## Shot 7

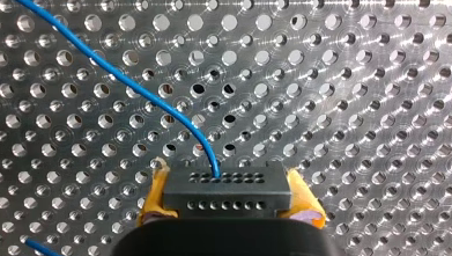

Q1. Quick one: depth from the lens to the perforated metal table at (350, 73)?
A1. 8.5 in.

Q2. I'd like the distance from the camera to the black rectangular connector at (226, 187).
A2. 4.5 in.

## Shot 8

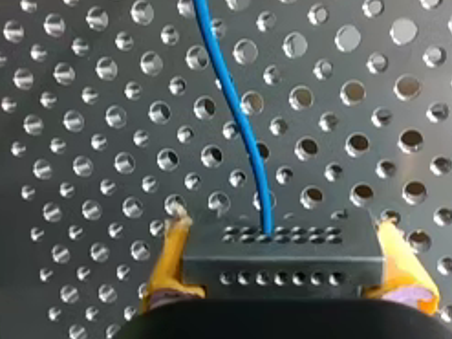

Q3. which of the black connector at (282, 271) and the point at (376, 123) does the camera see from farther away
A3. The point at (376, 123).

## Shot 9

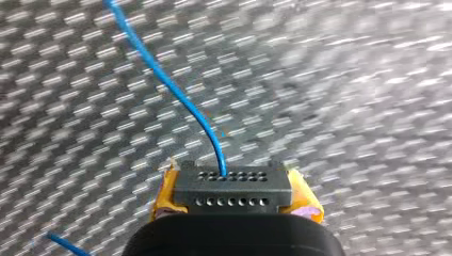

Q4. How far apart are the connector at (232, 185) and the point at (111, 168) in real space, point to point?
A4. 6.3 in.

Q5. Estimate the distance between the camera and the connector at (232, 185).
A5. 4.5 in.

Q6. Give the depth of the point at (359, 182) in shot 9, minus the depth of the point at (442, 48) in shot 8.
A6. 1.6 in.

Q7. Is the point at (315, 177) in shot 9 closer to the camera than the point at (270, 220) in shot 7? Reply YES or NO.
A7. NO.

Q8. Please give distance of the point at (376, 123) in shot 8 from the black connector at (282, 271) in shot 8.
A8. 4.4 in.

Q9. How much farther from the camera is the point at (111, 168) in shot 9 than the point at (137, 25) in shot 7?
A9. 1.6 in.

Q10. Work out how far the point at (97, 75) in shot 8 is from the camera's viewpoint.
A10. 9.3 in.

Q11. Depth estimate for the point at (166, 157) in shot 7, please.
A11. 9.2 in.

